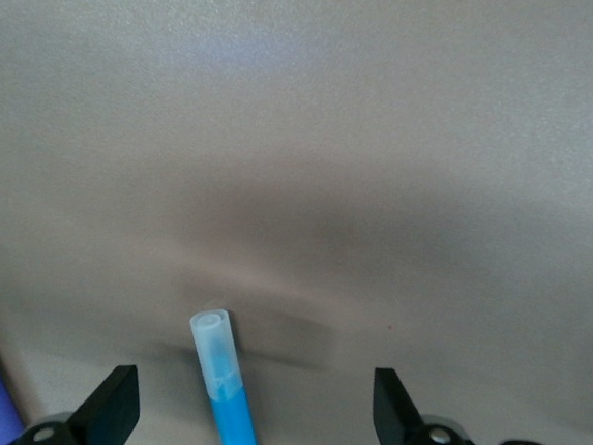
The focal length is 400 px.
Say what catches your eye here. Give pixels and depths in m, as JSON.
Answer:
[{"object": "blue marker", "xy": [228, 407], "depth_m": 0.165}]

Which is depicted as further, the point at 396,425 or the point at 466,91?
the point at 466,91

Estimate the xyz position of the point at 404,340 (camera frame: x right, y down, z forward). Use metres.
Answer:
(0.046, 0.051, 0.171)

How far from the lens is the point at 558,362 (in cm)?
17.6

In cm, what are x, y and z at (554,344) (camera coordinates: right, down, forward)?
(11.2, 5.3, 17.3)

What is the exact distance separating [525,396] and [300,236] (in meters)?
0.128

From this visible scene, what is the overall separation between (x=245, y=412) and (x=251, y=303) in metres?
0.050

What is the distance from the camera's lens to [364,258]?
160 mm

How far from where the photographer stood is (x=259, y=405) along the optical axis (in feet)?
0.587

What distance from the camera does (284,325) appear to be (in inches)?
6.60

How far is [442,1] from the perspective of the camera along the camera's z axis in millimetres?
136

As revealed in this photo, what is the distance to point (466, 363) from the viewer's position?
0.175m

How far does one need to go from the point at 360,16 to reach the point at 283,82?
0.110ft

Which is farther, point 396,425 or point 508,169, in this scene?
point 508,169

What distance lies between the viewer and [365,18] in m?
0.136

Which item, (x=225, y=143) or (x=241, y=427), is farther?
(x=241, y=427)

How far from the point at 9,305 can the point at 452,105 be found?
0.192 metres

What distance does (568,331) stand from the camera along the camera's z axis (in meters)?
0.172
